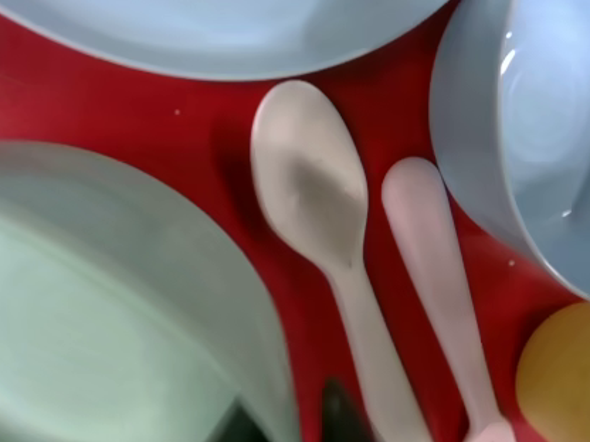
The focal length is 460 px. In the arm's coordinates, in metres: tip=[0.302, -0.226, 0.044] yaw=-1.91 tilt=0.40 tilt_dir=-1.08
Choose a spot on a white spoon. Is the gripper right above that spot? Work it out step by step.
White spoon: pixel (321, 208)
Going straight down, the gripper lands at: (253, 321)
Gap right in the picture ≈ 0.021 m
Gap up in the picture ≈ 0.034 m
Picture right, in the arm's axes = (cos(yaw), sin(yaw)) = (cos(-1.91), sin(-1.91)) = (-0.333, -0.943)
Picture up, in the arm's axes = (-sin(yaw), cos(yaw)) = (0.943, -0.333)
Move = gap right · picture right + gap up · picture up = 0.021 · (-0.333, -0.943) + 0.034 · (0.943, -0.333) = (0.025, -0.031) m
Goal = tip + move = (0.302, -0.226) + (0.025, -0.031) = (0.327, -0.257) m
Distance to move = √(0.025² + (-0.031)²) = 0.040 m
Lined up (within 0.02 m)? 0.040 ≥ 0.02, so no
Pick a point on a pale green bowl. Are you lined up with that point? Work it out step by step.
Pale green bowl: pixel (31, 306)
Going straight down, the gripper lands at: (253, 321)
Gap right in the picture ≈ -0.061 m
Gap up in the picture ≈ 0.008 m
Picture right, in the arm's axes = (cos(yaw), sin(yaw)) = (cos(-1.91), sin(-1.91)) = (-0.333, -0.943)
Picture up, in the arm's axes = (-sin(yaw), cos(yaw)) = (0.943, -0.333)
Move = gap right · picture right + gap up · picture up = -0.061 · (-0.333, -0.943) + 0.008 · (0.943, -0.333) = (0.028, 0.055) m
Goal = tip + move = (0.302, -0.226) + (0.028, 0.055) = (0.330, -0.171) m
Distance to move = √(0.028² + 0.055²) = 0.062 m
Lined up (within 0.02 m)? 0.062 ≥ 0.02, so no
